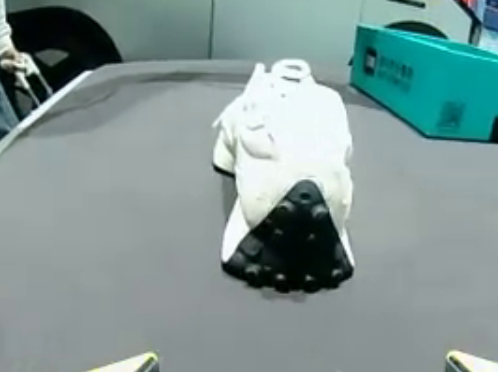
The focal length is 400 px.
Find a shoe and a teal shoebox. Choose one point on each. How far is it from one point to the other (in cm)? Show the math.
Shoe: pixel (283, 135), depth: about 24.9 cm
Teal shoebox: pixel (457, 92), depth: about 54.7 cm
Offset across the image: about 28.2 cm
Depth offset = 54.7 - 24.9 = 29.8 cm
Distance = sqrt(offset across the image^2 + depth offset^2) = sqrt(28.2^2 + 29.8^2) = 41.0 cm
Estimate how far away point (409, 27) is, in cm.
267.7
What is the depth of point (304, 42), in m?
2.588
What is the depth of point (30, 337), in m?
0.192
